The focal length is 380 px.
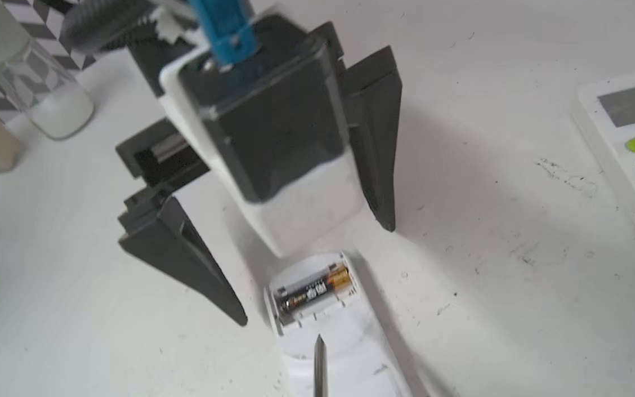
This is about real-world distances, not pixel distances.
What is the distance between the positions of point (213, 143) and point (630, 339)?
7.74 inches

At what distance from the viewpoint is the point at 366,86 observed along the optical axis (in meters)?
0.174

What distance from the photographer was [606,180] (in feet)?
0.733

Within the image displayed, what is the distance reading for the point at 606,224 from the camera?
0.674ft

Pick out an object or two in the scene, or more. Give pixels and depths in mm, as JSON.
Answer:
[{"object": "battery", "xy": [310, 293], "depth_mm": 216}]

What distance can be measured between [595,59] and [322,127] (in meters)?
0.285

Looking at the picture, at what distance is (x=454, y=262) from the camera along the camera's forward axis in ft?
0.694

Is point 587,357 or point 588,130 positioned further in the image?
point 588,130

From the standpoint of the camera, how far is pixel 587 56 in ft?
0.957

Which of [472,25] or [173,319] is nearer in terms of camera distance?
[173,319]

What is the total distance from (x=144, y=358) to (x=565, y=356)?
23.5cm

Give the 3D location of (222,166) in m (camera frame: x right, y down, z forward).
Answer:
(-0.022, -0.006, 0.089)

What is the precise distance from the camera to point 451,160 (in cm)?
26.1

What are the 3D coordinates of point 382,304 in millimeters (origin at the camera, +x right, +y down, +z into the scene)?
(37, 57, 205)

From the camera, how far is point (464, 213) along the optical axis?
0.759 feet

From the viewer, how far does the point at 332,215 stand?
102 millimetres

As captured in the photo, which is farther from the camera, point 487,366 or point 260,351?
point 260,351

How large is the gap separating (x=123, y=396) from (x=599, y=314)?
265 mm
